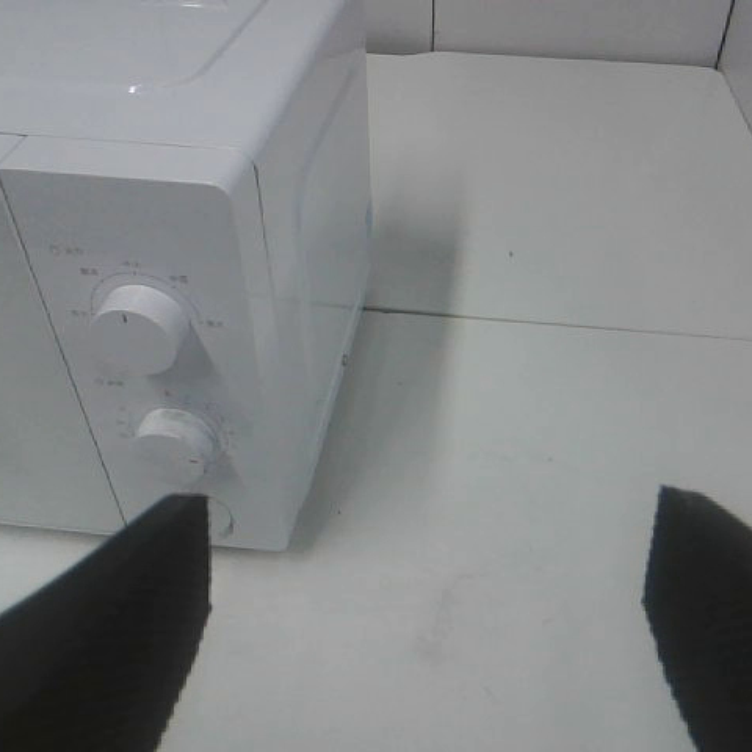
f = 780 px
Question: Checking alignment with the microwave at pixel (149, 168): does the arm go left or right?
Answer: The microwave at pixel (149, 168) lies to the gripper's left.

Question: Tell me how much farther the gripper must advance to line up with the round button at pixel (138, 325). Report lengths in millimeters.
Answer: Along where the gripper points, the separation between its tips and the round button at pixel (138, 325) is 208 millimeters.

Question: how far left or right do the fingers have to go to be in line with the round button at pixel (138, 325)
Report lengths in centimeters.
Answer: Measured sideways from the fingers, the position of the round button at pixel (138, 325) is 11.7 centimeters to the left.

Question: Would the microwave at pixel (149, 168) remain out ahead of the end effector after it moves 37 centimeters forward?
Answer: No

